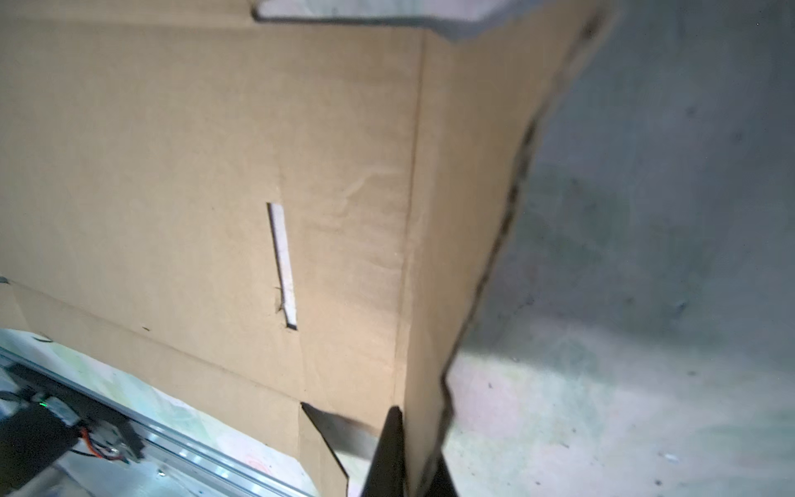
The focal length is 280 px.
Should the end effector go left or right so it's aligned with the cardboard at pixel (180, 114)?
Left
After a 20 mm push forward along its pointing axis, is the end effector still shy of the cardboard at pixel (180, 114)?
Yep
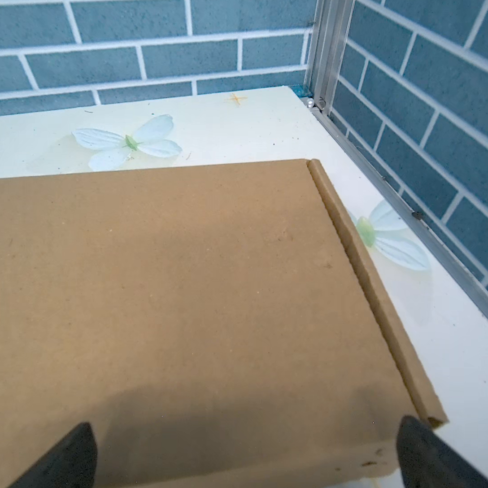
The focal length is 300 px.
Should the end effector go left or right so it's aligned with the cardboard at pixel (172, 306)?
Left
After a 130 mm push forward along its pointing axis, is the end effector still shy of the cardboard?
Nope
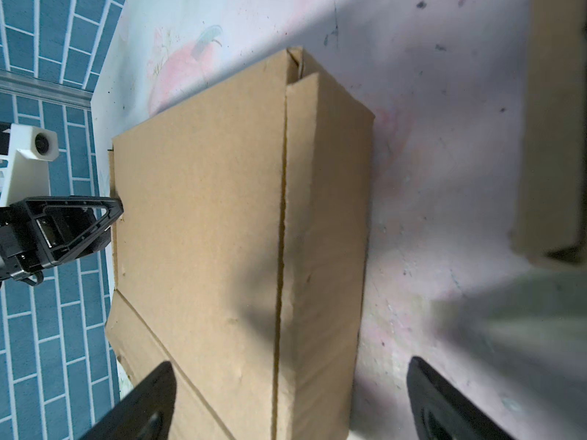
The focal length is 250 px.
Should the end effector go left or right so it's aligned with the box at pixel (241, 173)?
Left
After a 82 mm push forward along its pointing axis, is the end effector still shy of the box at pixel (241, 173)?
Nope
